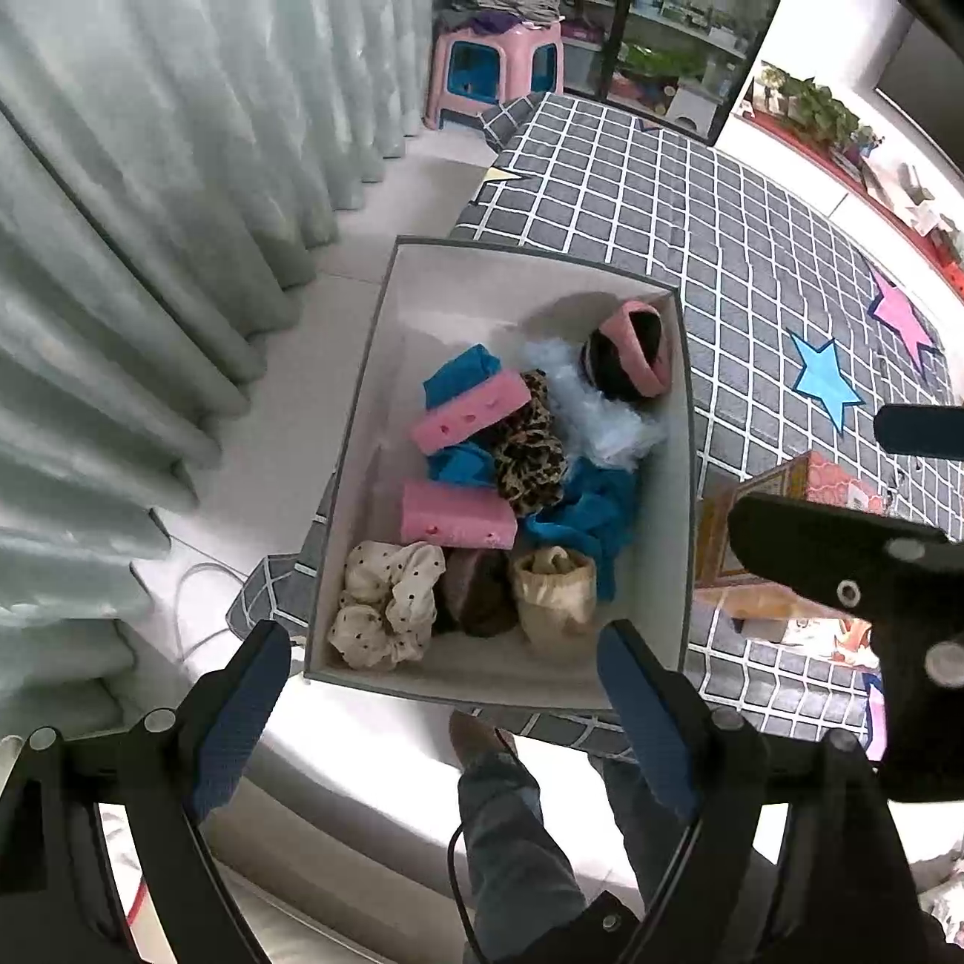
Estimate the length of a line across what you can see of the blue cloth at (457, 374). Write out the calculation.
True size ≈ 5.1 cm
Edge pixels: (425, 394), (492, 355)
Size in the image = √((492 − 425)² + (394 − 355)²) = 78 px
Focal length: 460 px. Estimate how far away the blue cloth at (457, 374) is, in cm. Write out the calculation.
Depth = focal length × true size / size in the image = 460 × 5.1 / 78 = 30.1 cm
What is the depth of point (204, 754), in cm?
6.6
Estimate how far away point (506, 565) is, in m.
0.276
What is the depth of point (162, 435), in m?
0.740
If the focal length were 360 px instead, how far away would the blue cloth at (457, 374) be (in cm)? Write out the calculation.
Depth = focal length × true size / size in the image = 360 × 5.1 / 78 = 23.5 cm
